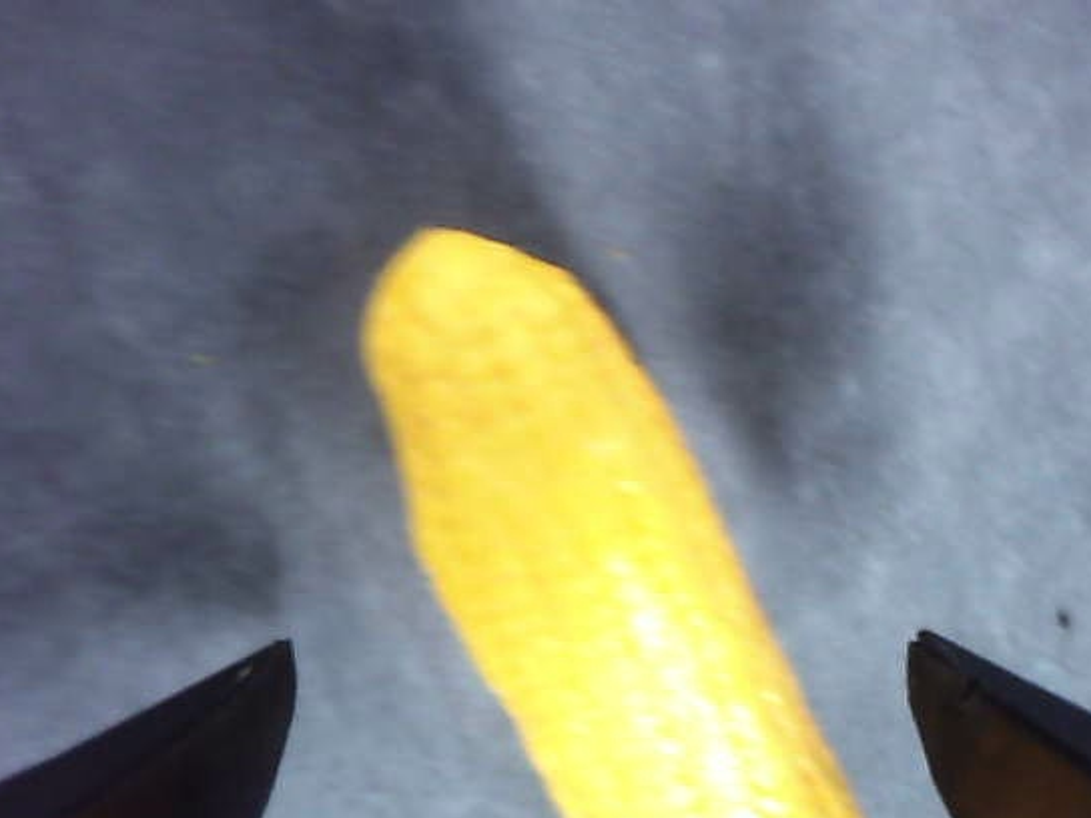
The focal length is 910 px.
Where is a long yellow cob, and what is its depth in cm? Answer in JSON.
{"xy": [610, 642], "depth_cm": 12.5}
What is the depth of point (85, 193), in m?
0.13
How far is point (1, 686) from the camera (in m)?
0.14
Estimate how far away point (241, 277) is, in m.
0.14
